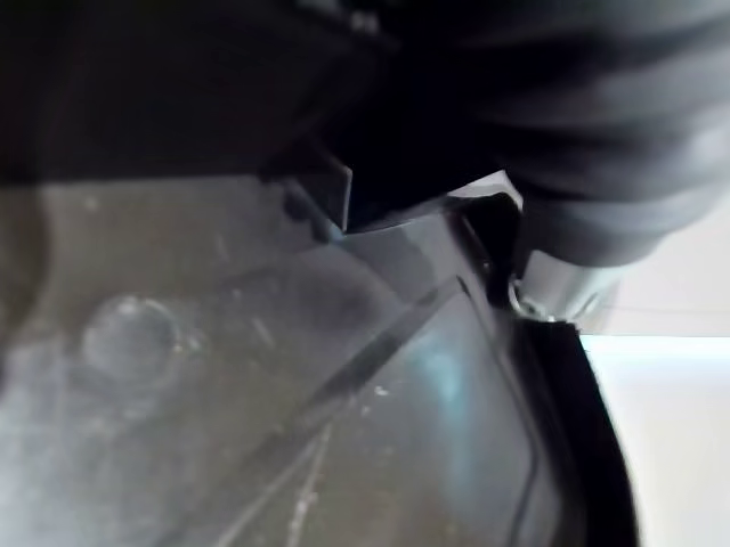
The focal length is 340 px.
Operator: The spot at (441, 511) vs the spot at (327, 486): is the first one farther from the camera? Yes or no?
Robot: Yes.
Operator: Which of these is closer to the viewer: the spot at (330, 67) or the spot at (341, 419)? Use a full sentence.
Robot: Between the spot at (330, 67) and the spot at (341, 419), the one that comes first in depth is the spot at (330, 67).
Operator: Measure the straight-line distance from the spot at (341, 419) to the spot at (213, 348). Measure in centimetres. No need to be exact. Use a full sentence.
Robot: The straight-line distance between the spot at (341, 419) and the spot at (213, 348) is 4 cm.
